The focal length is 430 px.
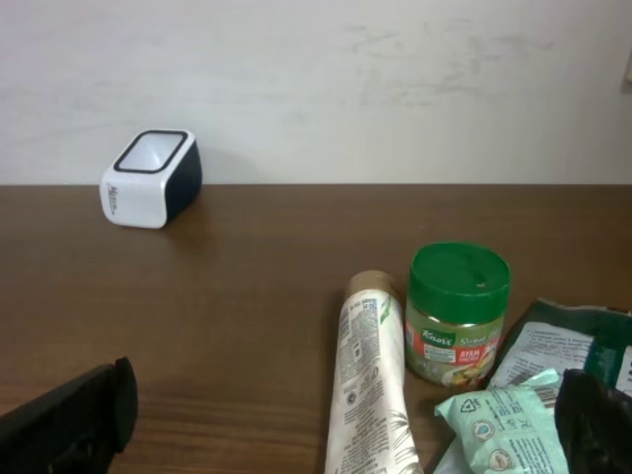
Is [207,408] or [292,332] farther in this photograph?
[292,332]

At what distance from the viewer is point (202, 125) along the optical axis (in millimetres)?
607

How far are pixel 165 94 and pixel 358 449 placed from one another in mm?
529

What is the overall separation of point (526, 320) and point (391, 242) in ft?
0.565

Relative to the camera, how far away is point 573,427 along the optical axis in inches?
3.37

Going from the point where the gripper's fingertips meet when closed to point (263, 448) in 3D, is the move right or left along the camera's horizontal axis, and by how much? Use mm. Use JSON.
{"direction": "left", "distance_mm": 37}

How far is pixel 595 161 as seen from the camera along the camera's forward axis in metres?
0.575

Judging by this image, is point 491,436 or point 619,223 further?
point 619,223

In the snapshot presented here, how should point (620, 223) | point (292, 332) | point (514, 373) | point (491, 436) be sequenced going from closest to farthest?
point (491, 436)
point (514, 373)
point (292, 332)
point (620, 223)

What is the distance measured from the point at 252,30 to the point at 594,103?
45.2cm

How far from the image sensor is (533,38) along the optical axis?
1.666 ft

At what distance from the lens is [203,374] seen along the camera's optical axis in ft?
1.063

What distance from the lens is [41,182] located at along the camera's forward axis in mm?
678

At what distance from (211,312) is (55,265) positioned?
20.9 cm

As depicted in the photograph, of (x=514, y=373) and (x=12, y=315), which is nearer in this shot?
(x=514, y=373)

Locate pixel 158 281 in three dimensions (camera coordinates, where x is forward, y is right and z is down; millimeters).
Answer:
(434, -157, 44)

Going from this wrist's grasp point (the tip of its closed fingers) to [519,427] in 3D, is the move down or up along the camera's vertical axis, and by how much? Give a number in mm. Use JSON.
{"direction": "down", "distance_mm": 67}

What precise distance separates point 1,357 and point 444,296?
1.147ft

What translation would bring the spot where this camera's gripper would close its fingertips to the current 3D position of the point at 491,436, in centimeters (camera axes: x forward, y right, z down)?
(12.4, 8.8, 7.0)

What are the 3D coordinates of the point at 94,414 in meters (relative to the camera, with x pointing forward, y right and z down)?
(0.086, -0.044, 0.035)

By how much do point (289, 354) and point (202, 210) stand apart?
29.9cm

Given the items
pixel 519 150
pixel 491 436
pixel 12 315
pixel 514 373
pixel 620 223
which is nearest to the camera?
pixel 491 436

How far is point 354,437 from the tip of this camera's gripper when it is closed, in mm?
159

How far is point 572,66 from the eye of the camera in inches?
20.41

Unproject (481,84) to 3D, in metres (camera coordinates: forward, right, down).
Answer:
(0.541, 0.214, -0.197)

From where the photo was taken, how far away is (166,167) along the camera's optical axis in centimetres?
52.4

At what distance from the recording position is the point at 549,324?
328mm
